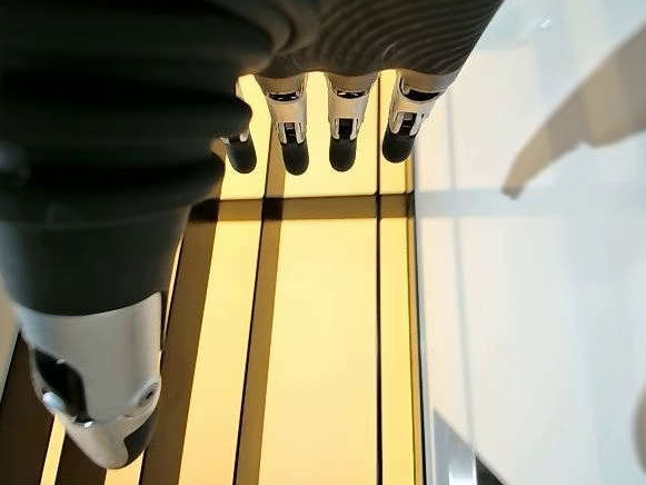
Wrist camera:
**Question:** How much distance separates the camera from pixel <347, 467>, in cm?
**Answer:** ~49.1 cm

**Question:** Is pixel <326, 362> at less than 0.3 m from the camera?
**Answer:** No

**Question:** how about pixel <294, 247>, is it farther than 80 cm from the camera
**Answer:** No

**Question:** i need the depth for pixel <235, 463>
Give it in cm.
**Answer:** ~51.2 cm

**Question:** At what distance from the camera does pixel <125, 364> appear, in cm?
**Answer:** ~5.6 cm

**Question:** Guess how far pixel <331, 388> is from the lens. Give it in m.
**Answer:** ~0.522 m

